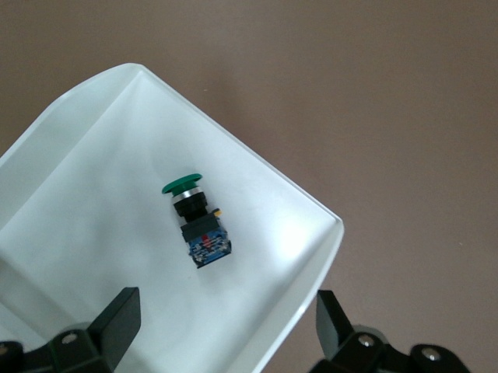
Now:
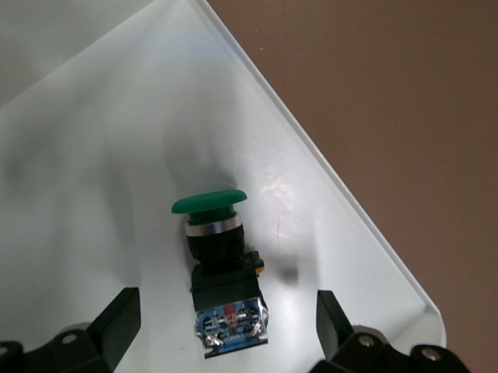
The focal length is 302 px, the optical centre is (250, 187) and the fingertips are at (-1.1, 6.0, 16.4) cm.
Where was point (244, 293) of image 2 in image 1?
[211, 227]
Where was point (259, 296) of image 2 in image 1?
[220, 227]
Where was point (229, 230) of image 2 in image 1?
[194, 194]
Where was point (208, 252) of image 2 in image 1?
[185, 209]
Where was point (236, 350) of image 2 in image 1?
[213, 260]
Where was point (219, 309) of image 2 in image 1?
[199, 239]
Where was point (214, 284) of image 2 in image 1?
[192, 226]
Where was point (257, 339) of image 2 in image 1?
[224, 252]
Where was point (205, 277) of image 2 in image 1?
[187, 223]
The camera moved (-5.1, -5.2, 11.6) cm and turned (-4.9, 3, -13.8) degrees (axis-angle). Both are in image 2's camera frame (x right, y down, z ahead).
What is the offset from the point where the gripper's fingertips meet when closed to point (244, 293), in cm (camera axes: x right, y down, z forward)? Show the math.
Match in image 1: (211, 227)
Lens distortion: small
Without the rotation = (211, 227) rotated by (4.9, -3, 13.8) degrees = (190, 189)
Disparity in y = 189 - 293 = -104 px
Pixels from centre = 189 - 187 = 2 px
Depth = (focal length * move down - pixels from centre * move ahead) / disparity = (302 * (-5.2) - 2 * 11.6) / (-104) = (-1570.4 - 23.2) / (-104) = -1593.6 / (-104) = 15.3 cm
Right of the camera = (x - centre x) * depth / focal length = (244 - 250) * 15.3 / 302 = -0.3 cm
Down from the camera = (y - centre y) * depth / focal length = (293 - 187) * 15.3 / 302 = 5.4 cm
Offset = (right, down, depth) - fingertips = (-0.3, 5.4, 15.3) - (-1.1, 6.0, 16.4) = (0.8, -0.6, -1.1) cm
Between the fingers? yes
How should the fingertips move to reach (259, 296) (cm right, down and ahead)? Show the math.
Match in image 1: (220, 227)
Lens distortion: small
Without the rotation = (220, 227) rotated by (4.9, -3, 13.8) degrees = (199, 191)
Disparity in y = 191 - 296 = -105 px
Pixels from centre = 191 - 187 = 4 px
Depth = (focal length * move down - pixels from centre * move ahead) / disparity = (302 * (-5.2) - 4 * 11.6) / (-105) = (-1570.4 - 46.4) / (-105) = -1616.8 / (-105) = 15.4 cm
Right of the camera = (x - centre x) * depth / focal length = (259 - 250) * 15.4 / 302 = 0.5 cm
Down from the camera = (y - centre y) * depth / focal length = (296 - 187) * 15.4 / 302 = 5.6 cm
Offset = (right, down, depth) - fingertips = (0.5, 5.6, 15.4) - (-1.1, 6.0, 16.4) = (1.6, -0.4, -1.0) cm
Between the fingers? yes
